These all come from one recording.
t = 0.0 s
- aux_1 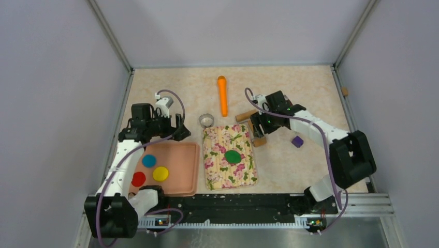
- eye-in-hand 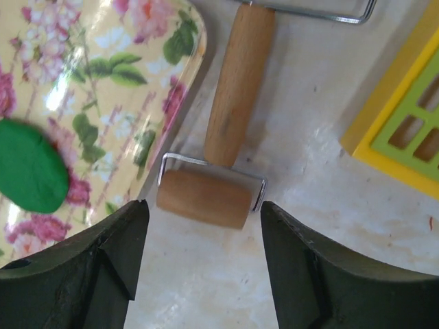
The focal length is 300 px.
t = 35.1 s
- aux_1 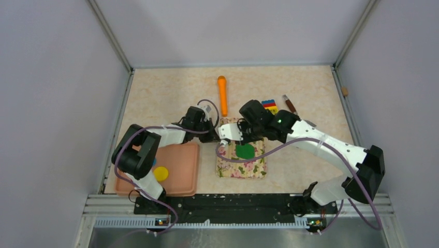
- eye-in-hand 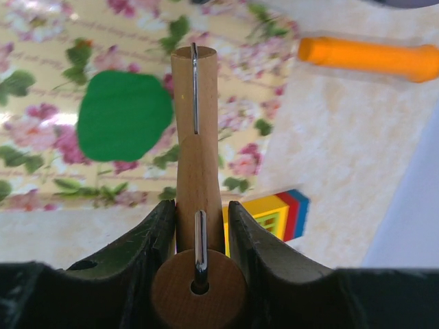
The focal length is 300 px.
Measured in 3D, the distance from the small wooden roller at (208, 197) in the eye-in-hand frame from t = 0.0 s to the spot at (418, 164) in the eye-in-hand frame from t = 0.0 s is 117 mm.
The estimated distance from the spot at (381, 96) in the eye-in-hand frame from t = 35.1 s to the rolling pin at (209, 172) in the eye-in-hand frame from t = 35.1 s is 382 mm.
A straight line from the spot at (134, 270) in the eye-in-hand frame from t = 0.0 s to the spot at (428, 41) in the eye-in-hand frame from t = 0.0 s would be 167 mm long.
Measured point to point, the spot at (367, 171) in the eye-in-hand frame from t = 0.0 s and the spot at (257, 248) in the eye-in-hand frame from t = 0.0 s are 94 mm apart.
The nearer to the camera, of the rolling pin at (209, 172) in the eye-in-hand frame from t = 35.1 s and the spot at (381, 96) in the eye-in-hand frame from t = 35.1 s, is the rolling pin at (209, 172) in the eye-in-hand frame from t = 35.1 s.
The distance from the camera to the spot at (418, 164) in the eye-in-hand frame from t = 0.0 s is 155 mm.
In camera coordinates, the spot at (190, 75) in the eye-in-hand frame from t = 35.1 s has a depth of 183 mm.
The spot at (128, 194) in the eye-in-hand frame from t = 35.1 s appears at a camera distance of 309 mm.
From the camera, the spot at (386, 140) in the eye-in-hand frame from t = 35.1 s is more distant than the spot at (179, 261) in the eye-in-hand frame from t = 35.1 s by 400 mm.
